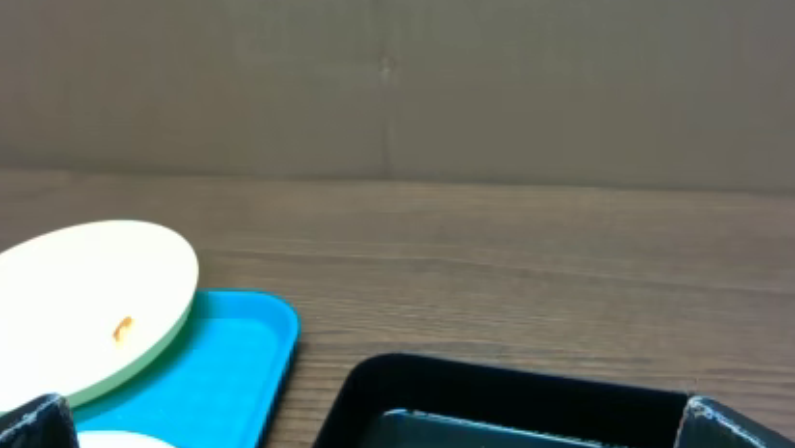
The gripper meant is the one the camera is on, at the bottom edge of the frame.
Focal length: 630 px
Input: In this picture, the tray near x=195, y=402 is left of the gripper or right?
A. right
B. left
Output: B. left
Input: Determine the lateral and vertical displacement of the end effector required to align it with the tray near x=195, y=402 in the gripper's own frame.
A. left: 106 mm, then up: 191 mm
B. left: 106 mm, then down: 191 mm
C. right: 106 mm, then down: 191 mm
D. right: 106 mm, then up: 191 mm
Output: B. left: 106 mm, then down: 191 mm
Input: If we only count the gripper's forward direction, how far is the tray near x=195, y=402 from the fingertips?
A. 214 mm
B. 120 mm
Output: A. 214 mm
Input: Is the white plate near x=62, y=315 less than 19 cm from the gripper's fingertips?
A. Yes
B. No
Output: B. No
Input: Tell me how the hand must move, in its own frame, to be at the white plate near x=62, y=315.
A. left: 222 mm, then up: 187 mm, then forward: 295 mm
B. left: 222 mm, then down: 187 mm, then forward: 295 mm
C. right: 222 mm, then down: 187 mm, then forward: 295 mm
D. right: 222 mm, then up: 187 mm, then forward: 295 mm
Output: B. left: 222 mm, then down: 187 mm, then forward: 295 mm
